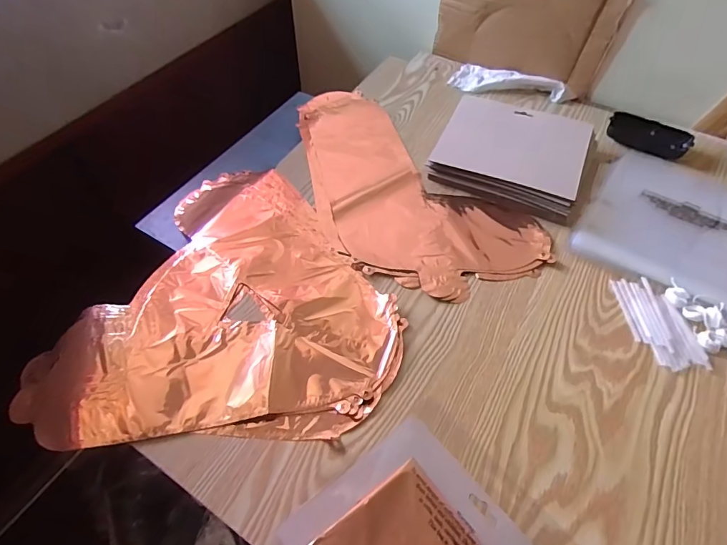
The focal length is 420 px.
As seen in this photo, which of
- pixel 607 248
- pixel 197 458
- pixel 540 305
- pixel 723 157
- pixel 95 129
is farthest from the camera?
pixel 95 129

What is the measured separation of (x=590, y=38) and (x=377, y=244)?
48.8cm

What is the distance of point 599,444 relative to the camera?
42.1 centimetres

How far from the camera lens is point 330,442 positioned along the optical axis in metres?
0.410

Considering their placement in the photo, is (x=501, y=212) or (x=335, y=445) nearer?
(x=335, y=445)

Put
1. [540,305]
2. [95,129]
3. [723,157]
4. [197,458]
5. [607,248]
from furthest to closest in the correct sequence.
[95,129] > [723,157] > [607,248] > [540,305] > [197,458]

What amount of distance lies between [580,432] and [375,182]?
0.400 m

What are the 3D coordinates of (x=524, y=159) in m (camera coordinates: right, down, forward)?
(0.242, -0.172, 0.665)

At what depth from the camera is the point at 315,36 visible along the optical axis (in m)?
1.014

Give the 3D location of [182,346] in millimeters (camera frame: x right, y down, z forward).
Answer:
(-202, 83, 461)

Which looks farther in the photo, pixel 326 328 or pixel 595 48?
pixel 595 48

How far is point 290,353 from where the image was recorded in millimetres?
458

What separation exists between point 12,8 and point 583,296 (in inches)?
34.79

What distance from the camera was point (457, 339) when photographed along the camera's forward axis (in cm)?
48.2

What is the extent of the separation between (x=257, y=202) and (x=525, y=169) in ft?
1.329

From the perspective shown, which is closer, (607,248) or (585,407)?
(585,407)

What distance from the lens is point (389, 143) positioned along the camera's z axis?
2.239 ft

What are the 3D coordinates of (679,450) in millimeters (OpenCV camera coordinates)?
(295, 168, 422)

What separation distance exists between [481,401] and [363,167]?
0.373 m

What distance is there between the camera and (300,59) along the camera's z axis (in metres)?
1.064

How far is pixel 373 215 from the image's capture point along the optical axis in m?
0.592

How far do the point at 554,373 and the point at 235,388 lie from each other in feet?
1.100

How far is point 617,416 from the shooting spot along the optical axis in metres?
0.437
